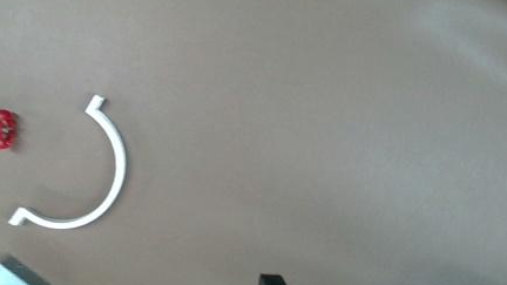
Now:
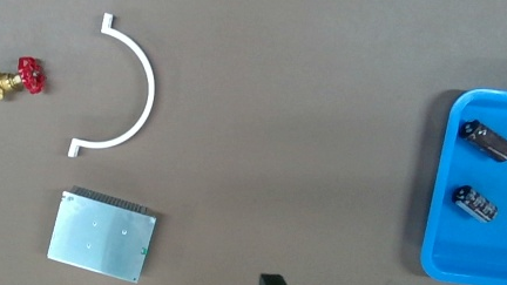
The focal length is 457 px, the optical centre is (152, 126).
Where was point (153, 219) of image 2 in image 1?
out of view
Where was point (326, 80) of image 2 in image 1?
[298, 236]
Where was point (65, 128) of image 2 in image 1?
[17, 192]
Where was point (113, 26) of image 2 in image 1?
[101, 108]
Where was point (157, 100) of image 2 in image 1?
[121, 197]
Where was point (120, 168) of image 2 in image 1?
[59, 252]
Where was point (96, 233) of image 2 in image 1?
out of view
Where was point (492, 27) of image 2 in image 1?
[482, 240]
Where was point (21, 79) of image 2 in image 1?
out of view
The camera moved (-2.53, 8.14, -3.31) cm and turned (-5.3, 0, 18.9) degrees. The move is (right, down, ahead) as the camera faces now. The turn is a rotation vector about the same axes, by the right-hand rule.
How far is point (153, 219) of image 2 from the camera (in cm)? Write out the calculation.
In image 1: out of view, so can't triangulate
Depth ≈ 61.1 cm
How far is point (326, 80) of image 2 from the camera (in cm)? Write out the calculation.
In image 1: (298, 236)
Lens distortion: small
With the camera's turn undone = (298, 236) rotated by (5.3, 0, -18.9) degrees = (317, 141)
Shift in y = 141 - 80 = 61 px
Pixels from centre = 141 - 126 = 15 px
Depth = (focal length · move down - pixels from centre · move ahead) / shift = (457 · 8.14 - 15 · (-3.31)) / 61 = (3719.98 - (-49.65)) / 61 = 3769.63 / 61 = 61.8 cm
